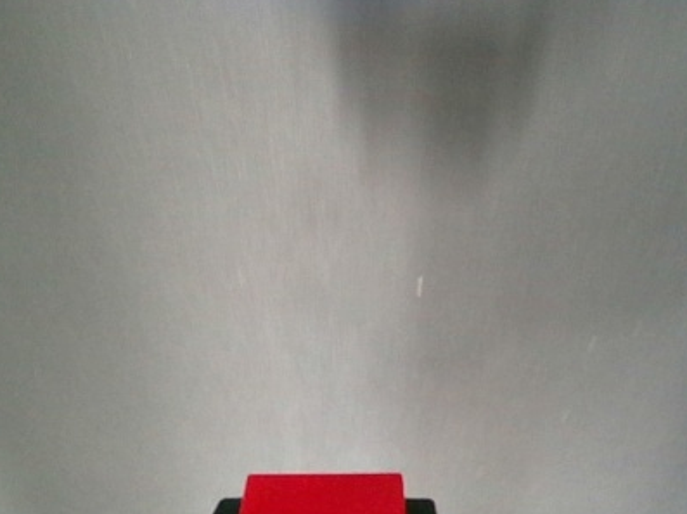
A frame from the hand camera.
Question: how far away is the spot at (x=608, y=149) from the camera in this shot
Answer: ~19.9cm

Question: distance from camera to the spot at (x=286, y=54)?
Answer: ~19.1cm

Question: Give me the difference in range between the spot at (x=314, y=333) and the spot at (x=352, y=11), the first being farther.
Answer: ~7.1cm

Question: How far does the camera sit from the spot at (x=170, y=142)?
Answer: ~21.1cm

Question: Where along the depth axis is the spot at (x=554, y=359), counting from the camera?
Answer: ~25.1cm

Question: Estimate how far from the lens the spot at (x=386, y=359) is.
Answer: ~25.8cm

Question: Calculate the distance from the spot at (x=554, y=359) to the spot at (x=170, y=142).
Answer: ~15.8cm

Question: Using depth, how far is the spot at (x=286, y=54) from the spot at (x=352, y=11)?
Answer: ~2.2cm

